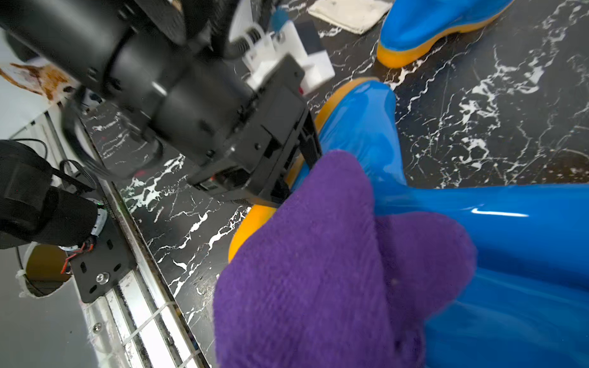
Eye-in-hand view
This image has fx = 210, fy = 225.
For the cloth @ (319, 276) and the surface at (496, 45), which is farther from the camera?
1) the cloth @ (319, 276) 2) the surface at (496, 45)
2) the surface at (496, 45)
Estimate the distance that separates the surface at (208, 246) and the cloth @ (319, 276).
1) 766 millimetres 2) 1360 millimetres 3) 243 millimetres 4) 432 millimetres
3) 243 millimetres
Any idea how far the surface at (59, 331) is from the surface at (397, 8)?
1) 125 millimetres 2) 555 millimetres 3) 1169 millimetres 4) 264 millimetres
2) 555 millimetres
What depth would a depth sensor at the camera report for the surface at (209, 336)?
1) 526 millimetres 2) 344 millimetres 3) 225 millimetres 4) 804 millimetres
3) 225 millimetres
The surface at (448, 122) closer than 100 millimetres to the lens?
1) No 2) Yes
1) No
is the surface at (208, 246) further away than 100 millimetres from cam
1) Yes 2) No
1) Yes
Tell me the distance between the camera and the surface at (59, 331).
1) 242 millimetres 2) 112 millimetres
1) 242 millimetres
